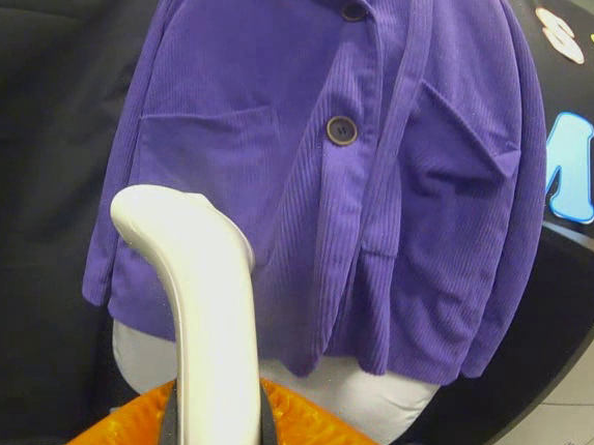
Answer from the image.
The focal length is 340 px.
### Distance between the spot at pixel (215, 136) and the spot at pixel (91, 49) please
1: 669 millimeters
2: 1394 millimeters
1

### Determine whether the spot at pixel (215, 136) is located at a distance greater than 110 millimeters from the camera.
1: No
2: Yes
2

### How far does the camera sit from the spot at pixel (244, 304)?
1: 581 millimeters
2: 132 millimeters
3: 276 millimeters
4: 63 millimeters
2

